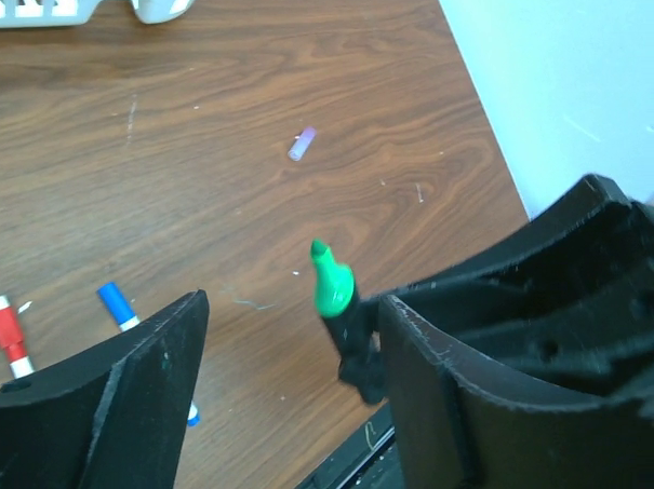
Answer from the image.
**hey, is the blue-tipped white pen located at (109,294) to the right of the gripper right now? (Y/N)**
N

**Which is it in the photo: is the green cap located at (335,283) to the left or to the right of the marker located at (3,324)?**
right

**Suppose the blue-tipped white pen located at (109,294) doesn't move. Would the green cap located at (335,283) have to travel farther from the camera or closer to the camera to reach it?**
farther

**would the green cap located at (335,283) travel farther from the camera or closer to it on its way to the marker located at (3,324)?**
farther

